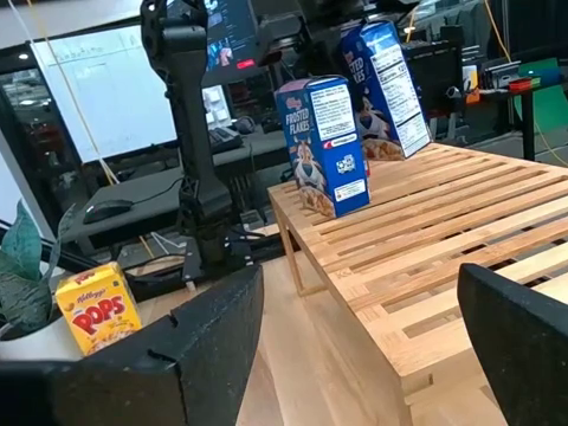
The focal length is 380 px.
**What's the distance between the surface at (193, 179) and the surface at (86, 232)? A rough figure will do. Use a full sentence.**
In the real scene, the surface at (193, 179) and the surface at (86, 232) are separated by 52cm, point to point.

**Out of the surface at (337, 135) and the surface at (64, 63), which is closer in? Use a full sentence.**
Comparing the surface at (337, 135) and the surface at (64, 63), the smaller distance from the camera belongs to the surface at (337, 135).

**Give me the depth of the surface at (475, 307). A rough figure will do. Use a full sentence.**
The distance between the lens and the surface at (475, 307) is 9cm.

